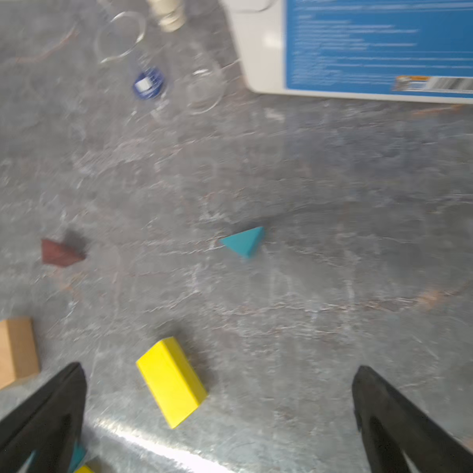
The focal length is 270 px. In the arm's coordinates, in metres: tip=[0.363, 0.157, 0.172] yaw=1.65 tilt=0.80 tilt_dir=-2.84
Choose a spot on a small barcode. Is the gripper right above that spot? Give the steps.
Small barcode: pixel (440, 84)
Where the gripper would land: (255, 344)
Offset right in the image ~ 0.173 m
Offset up in the image ~ 0.204 m
Image right, in the arm's axes = (cos(yaw), sin(yaw)) = (cos(1.65), sin(1.65)) = (-0.079, 0.997)
Image up, in the arm's axes = (-sin(yaw), cos(yaw)) = (-0.997, -0.079)
Move = offset right * image right + offset up * image up = 0.173 * (-0.079, 0.997) + 0.204 * (-0.997, -0.079) = (-0.217, 0.156) m
New position = tip + move = (0.363, 0.157) + (-0.217, 0.156) = (0.146, 0.313) m
Length of the move = sqrt((-0.217)**2 + 0.156**2) = 0.267 m
Lined up (within 0.02 m)? 0.267 >= 0.02, so no
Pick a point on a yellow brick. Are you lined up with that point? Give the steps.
Yellow brick: pixel (172, 381)
Where the gripper would land: (255, 344)
Offset right in the image ~ -0.068 m
Offset up in the image ~ -0.027 m
Image right, in the arm's axes = (cos(yaw), sin(yaw)) = (cos(1.65), sin(1.65)) = (-0.079, 0.997)
Image up, in the arm's axes = (-sin(yaw), cos(yaw)) = (-0.997, -0.079)
Move = offset right * image right + offset up * image up = -0.068 * (-0.079, 0.997) + (-0.027) * (-0.997, -0.079) = (0.032, -0.066) m
New position = tip + move = (0.363, 0.157) + (0.032, -0.066) = (0.395, 0.091) m
Length of the move = sqrt(0.032**2 + (-0.066)**2) = 0.073 m
Lined up (within 0.02 m)? 0.073 >= 0.02, so no
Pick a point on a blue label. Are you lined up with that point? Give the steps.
Blue label: pixel (438, 48)
Where the gripper would land: (255, 344)
Offset right in the image ~ 0.153 m
Offset up in the image ~ 0.206 m
Image right, in the arm's axes = (cos(yaw), sin(yaw)) = (cos(1.65), sin(1.65)) = (-0.079, 0.997)
Image up, in the arm's axes = (-sin(yaw), cos(yaw)) = (-0.997, -0.079)
Move = offset right * image right + offset up * image up = 0.153 * (-0.079, 0.997) + 0.206 * (-0.997, -0.079) = (-0.217, 0.136) m
New position = tip + move = (0.363, 0.157) + (-0.217, 0.136) = (0.146, 0.293) m
Length of the move = sqrt((-0.217)**2 + 0.136**2) = 0.256 m
Lined up (within 0.02 m)? 0.256 >= 0.02, so no
